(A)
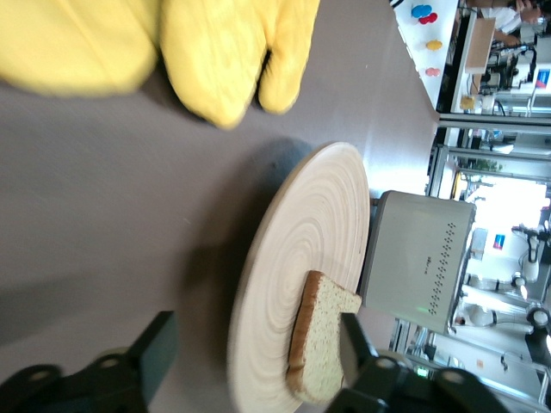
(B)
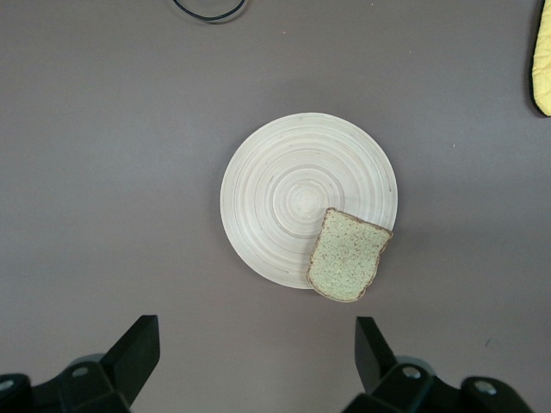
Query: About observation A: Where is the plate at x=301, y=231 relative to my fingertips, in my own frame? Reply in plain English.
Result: 1.3 in right, 1.1 in up and 6.0 in forward.
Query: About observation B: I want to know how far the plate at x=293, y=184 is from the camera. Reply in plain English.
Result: Maybe 23.5 in.
